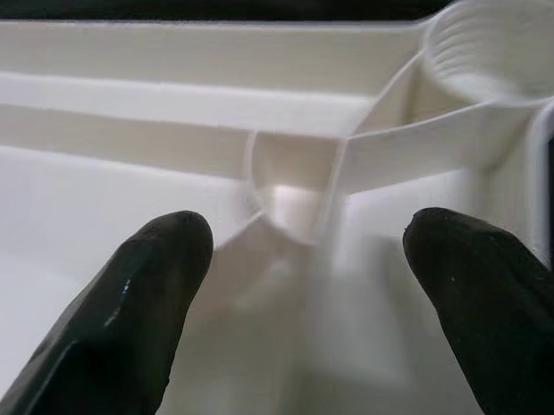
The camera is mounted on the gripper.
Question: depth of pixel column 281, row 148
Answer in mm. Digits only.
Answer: 135

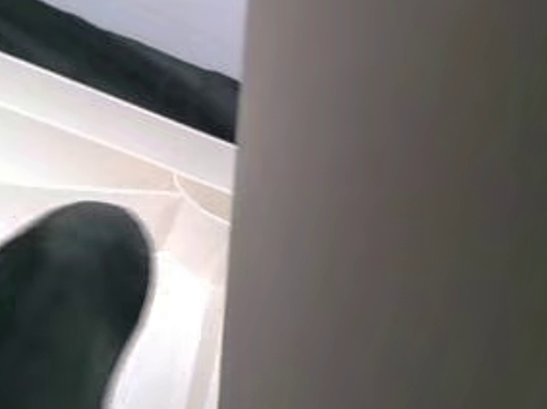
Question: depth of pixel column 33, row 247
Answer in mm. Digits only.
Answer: 78

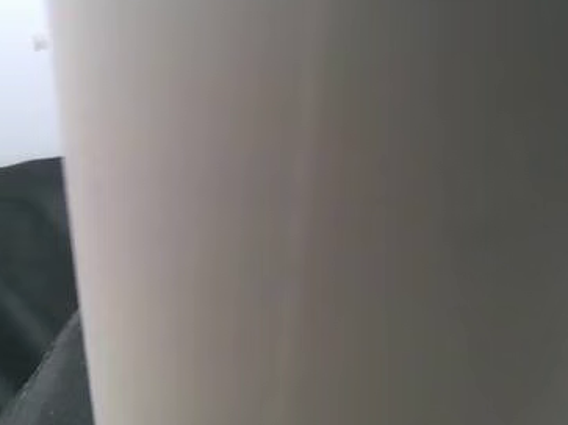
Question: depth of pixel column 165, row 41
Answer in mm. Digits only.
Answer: 46

